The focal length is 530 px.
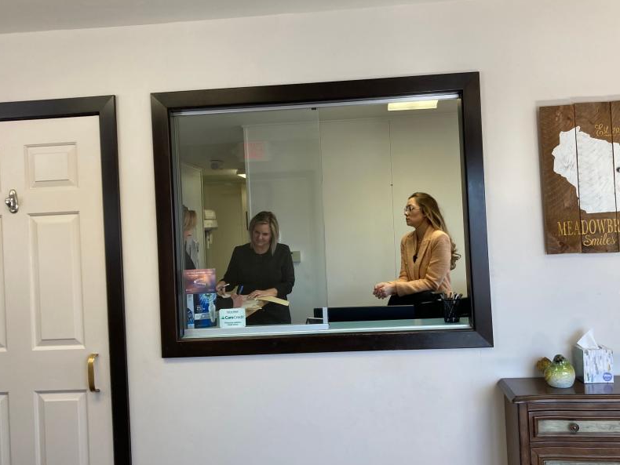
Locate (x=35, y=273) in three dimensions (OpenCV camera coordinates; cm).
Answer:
(-128, 19, 254)

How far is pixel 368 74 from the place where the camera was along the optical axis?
236 cm

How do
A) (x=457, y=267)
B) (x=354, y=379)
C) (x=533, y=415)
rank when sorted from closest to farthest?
(x=533, y=415), (x=354, y=379), (x=457, y=267)

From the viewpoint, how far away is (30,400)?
2.51 metres

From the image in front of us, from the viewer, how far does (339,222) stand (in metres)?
5.16

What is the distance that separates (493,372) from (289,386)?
90 cm

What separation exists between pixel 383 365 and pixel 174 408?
968mm

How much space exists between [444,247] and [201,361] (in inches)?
59.4

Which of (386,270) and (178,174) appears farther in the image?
(386,270)

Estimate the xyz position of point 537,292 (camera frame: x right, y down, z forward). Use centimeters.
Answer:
(99, 26, 228)

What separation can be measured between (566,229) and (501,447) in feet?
3.24

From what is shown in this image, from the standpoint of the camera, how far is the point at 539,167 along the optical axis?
7.46 feet

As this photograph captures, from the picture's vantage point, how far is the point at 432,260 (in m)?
3.07

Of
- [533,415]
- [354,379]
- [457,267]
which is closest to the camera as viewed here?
[533,415]

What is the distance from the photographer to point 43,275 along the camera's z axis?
2.53 m

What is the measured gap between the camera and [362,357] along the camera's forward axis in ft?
7.75

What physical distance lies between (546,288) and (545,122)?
718 mm

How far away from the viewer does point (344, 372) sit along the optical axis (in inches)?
93.4

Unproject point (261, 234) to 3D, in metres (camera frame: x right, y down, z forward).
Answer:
(-0.24, 0.01, 2.61)

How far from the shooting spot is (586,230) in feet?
7.27

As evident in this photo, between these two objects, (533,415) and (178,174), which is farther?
(178,174)

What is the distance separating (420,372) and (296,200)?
3.24 ft
